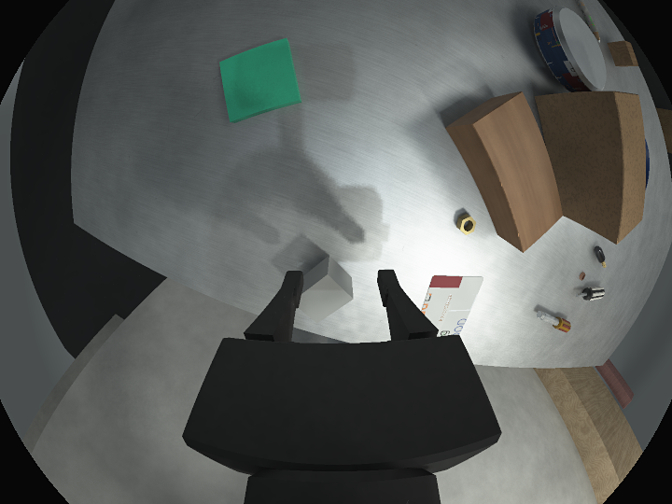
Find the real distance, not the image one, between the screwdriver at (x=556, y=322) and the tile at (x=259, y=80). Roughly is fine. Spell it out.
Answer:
three hundred ninety-six millimetres
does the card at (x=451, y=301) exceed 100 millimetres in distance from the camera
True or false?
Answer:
true
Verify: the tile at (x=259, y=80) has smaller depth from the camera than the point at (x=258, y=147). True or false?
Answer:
true
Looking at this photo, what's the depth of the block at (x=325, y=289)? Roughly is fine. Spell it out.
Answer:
one hundred forty-six millimetres
